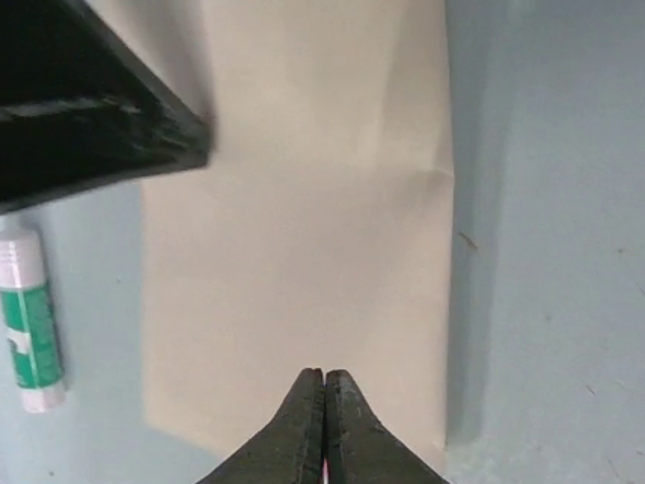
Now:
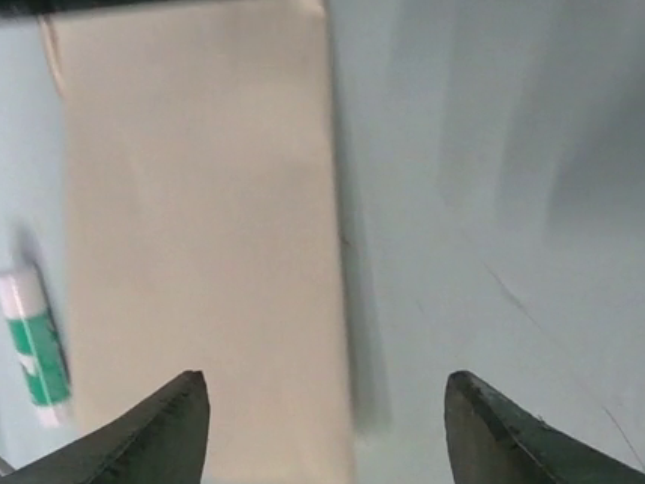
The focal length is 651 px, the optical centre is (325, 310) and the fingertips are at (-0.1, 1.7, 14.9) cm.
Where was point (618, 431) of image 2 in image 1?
out of view
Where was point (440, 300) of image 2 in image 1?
[575, 316]
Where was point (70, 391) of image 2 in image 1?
[61, 374]
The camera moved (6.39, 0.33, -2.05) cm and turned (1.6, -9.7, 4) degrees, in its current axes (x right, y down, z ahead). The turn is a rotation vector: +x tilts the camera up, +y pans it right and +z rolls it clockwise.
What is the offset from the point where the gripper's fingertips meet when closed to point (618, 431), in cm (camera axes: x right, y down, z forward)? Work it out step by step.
In image 1: out of view, so can't triangulate
Estimated depth ≈ 16.4 cm
Right of the camera = (x - centre x) × depth / focal length = (618 - 325) × 16.4 / 651 = 7.4 cm
Down from the camera = (y - centre y) × depth / focal length = (431 - 310) × 16.4 / 651 = 3.0 cm
Offset = (right, down, depth) - fingertips = (7.4, 3.0, 16.4) - (-0.1, 1.7, 14.9) = (7.5, 1.3, 1.5) cm
If I closed now, would that point be between the fingertips? no
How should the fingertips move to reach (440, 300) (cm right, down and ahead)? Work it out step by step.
In image 1: (575, 316)
Lens distortion: small
With the camera's turn undone = (575, 316) rotated by (-1.6, 9.7, -4) degrees = (712, 312)
Shift in x = 712 - 440 = 272 px
Pixels from centre = 712 - 325 = 387 px
Depth = (focal length × move right - pixels from centre × move ahead) / shift = (651 × 6.39 - 387 × (-2.05)) / 272 = (4159.89 - (-793.35)) / 272 = 4953.24 / 272 = 18.2 cm
Right of the camera = (x - centre x) × depth / focal length = (440 - 325) × 18.2 / 651 = 3.2 cm
Down from the camera = (y - centre y) × depth / focal length = (300 - 310) × 18.2 / 651 = -0.3 cm
Offset = (right, down, depth) - fingertips = (3.2, -0.3, 18.2) - (-0.1, 1.7, 14.9) = (3.3, -2.0, 3.3) cm
If I closed now, would that point be between the fingertips? no
